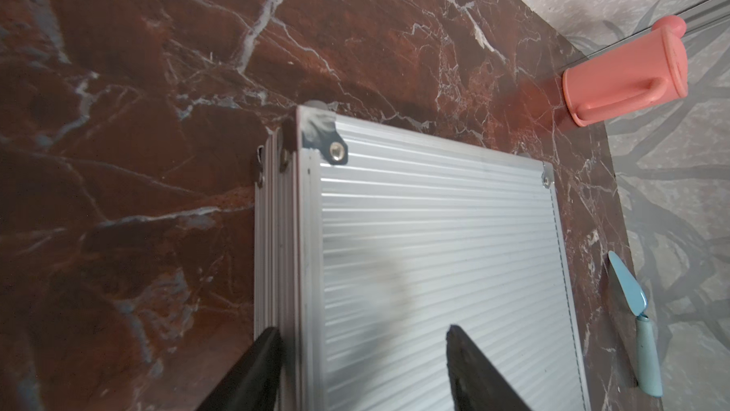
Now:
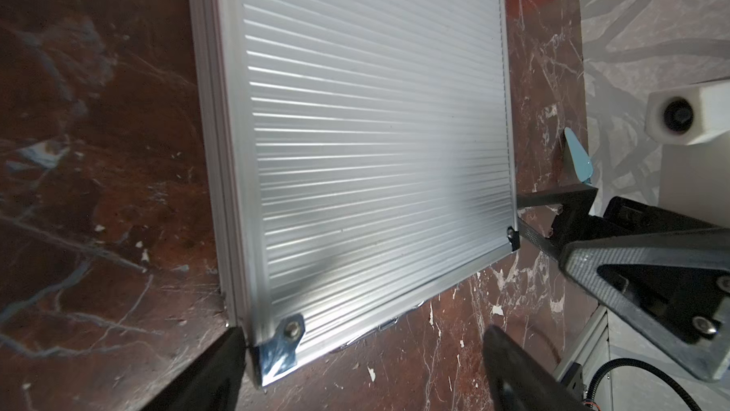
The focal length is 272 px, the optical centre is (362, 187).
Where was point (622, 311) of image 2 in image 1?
moved
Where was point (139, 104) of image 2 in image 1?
[212, 347]
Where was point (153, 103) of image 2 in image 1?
[224, 342]
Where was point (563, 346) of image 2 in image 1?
out of view
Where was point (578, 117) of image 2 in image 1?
[619, 235]
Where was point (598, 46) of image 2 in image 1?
[628, 162]
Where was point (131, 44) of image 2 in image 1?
[214, 284]
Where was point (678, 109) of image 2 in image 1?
moved
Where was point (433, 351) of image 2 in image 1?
out of view
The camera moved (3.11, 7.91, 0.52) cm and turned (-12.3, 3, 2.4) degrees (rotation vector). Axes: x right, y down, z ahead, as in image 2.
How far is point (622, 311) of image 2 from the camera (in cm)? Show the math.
In image 1: it moved, so can't triangulate
Estimated depth ≈ 13.7 cm
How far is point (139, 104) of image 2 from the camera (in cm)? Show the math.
In image 1: (212, 347)
Lens distortion: small, but non-square pixels can throw off triangulation
Estimated depth ≈ 12.5 cm
